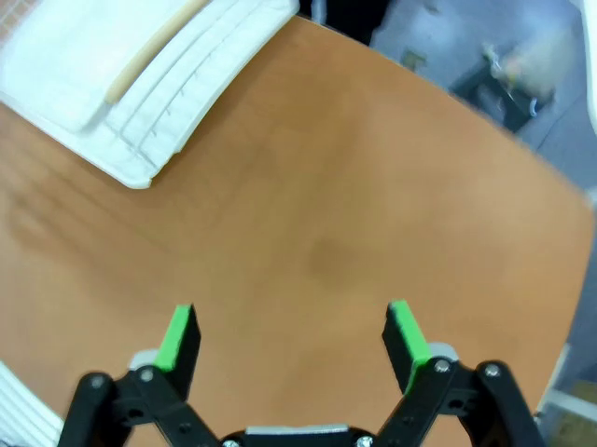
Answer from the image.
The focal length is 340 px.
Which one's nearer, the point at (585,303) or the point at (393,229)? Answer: The point at (393,229)
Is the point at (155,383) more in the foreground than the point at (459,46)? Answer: Yes
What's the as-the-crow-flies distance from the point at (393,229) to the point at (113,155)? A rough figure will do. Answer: 31cm
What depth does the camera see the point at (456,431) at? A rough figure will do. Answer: 32cm
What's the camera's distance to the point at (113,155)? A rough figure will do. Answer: 31cm
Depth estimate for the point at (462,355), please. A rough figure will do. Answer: 33cm
